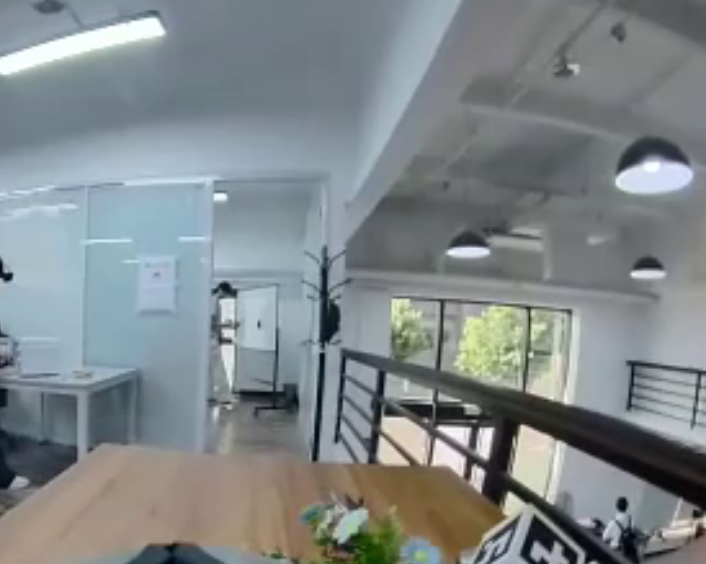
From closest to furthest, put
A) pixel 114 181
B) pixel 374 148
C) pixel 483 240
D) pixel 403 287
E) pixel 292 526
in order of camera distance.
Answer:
pixel 292 526 → pixel 374 148 → pixel 114 181 → pixel 483 240 → pixel 403 287

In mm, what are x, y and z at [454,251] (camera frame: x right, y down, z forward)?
(1303, -401, 5424)

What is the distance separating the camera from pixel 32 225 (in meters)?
2.85

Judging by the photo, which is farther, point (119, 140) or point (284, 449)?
point (284, 449)

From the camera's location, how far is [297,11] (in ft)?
9.93

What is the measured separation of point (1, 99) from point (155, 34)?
2.53 m

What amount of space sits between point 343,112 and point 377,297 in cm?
385.1

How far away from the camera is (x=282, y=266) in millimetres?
5432

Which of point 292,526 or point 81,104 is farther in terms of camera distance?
point 81,104

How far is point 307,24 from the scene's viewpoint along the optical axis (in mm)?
3176

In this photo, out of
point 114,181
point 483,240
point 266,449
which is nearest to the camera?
point 114,181

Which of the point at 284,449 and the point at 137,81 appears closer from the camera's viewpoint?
the point at 137,81

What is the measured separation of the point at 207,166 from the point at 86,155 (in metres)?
1.19

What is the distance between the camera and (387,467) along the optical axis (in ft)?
3.52

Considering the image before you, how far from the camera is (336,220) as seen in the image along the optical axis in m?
3.39

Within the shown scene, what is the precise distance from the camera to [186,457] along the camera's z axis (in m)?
0.94

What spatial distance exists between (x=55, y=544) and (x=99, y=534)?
0.08 meters

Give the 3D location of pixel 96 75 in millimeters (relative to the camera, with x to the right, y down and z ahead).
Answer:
(-2238, -2159, 3112)

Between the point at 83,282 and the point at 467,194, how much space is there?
5.60 m

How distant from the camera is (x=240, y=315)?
5.84m

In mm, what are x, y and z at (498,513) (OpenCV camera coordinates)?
(366, 495, 845)

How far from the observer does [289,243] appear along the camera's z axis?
5.46m

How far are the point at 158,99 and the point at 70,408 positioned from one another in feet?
10.01
